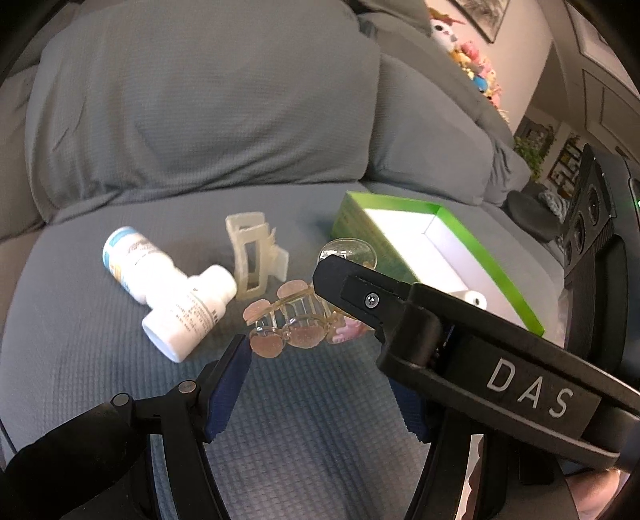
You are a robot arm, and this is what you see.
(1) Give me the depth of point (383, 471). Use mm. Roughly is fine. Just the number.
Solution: 143
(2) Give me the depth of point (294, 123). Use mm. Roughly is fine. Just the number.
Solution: 337
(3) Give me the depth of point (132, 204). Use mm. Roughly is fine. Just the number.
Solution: 293
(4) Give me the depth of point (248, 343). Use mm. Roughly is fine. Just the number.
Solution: 109
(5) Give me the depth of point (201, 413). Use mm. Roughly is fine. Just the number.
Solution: 64
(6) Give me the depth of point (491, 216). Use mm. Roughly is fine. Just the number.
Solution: 792
